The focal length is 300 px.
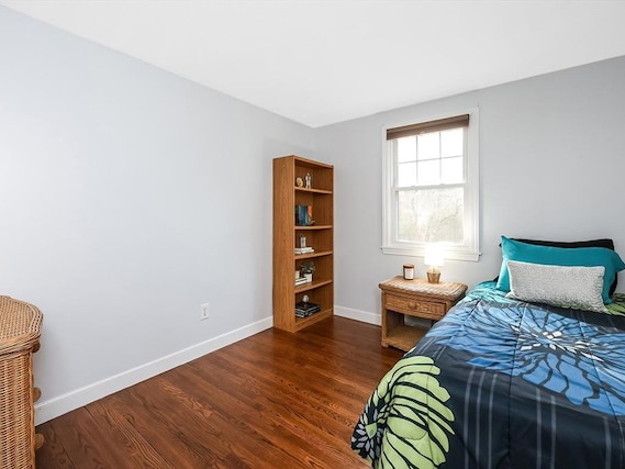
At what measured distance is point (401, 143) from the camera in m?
3.23

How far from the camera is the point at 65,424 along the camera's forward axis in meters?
1.71

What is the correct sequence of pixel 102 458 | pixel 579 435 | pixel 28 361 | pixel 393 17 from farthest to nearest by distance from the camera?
pixel 393 17, pixel 102 458, pixel 28 361, pixel 579 435

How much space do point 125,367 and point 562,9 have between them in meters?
3.56

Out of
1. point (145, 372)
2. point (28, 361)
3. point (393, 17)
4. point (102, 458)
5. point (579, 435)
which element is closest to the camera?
point (579, 435)

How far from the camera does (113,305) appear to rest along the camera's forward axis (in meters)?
2.04

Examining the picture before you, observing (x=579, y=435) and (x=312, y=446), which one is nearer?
(x=579, y=435)

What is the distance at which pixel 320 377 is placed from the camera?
2.22m

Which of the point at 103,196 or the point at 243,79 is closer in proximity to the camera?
the point at 103,196

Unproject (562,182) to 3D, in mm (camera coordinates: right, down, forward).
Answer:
(1992, -412, 2402)

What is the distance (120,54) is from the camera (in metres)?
2.04

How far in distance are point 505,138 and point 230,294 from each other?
9.37 ft

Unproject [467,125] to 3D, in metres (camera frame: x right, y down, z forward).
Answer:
(1.43, -1.01, 2.77)

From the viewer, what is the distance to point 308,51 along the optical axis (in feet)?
6.80

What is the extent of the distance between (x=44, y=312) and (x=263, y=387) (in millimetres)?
1432

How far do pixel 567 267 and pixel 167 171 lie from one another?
2.92 m

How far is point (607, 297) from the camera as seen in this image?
195cm

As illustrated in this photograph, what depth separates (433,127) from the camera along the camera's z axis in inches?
115

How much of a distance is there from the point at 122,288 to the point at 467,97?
331cm

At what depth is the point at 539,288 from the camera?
6.37ft

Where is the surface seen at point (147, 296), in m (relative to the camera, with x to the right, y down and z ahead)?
(-1.26, 0.47, 2.23)

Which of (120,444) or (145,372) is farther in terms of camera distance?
(145,372)

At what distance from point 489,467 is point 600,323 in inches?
45.8
